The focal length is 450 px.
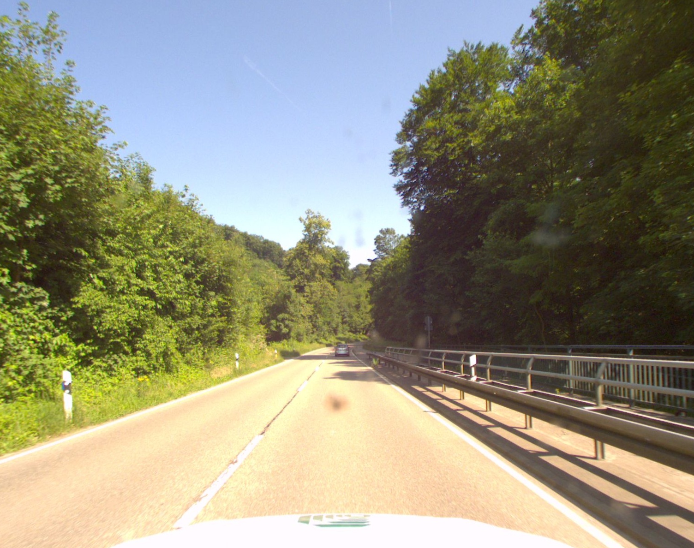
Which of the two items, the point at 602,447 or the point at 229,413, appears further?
the point at 229,413

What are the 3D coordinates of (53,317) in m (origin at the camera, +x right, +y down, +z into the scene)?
(-7.87, 1.13, 11.59)

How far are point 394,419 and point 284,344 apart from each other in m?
53.5

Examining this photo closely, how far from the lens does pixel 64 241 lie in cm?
1184

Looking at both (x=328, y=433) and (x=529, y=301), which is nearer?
(x=328, y=433)

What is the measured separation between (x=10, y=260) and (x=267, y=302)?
173 ft

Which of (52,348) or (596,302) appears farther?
(596,302)

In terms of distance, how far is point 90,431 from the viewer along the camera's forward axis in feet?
25.9

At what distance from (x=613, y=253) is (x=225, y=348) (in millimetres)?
21200

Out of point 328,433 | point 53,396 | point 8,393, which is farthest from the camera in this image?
point 53,396

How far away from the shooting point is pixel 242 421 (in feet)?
28.9

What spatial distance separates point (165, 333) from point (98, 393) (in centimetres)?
674

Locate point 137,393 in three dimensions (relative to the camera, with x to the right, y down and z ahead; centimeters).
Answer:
(-614, 344, 1241)

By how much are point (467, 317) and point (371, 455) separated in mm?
34568

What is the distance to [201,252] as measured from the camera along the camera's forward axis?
66.5ft

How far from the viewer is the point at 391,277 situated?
225 feet

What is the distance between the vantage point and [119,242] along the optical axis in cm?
1449

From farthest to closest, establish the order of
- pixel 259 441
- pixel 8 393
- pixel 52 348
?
pixel 52 348
pixel 8 393
pixel 259 441

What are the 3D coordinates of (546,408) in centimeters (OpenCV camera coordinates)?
(267, 179, 594)

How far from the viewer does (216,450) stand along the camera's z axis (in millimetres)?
6278

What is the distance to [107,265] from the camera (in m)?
13.1

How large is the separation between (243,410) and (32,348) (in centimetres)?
534

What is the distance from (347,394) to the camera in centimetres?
1363
